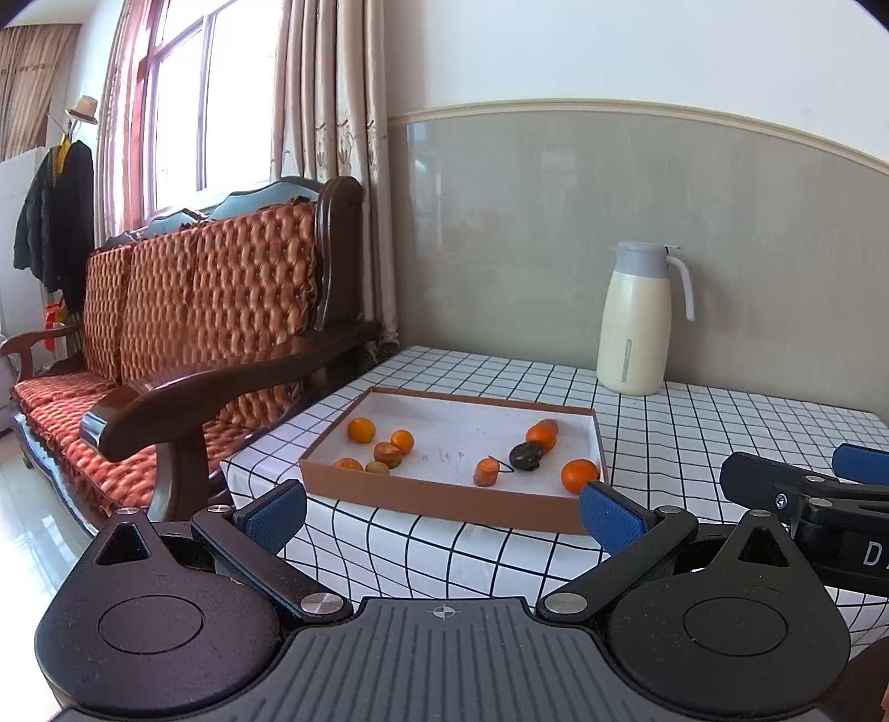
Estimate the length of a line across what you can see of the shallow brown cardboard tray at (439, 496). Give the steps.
Physical size ~ 33.9 cm
Edge pixels: (311, 442), (602, 475)
Size in pixels = sqrt((602 - 311)**2 + (475 - 442)**2) = 293 px
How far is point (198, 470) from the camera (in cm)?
54.7
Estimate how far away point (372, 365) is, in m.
0.99
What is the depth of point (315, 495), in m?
0.45
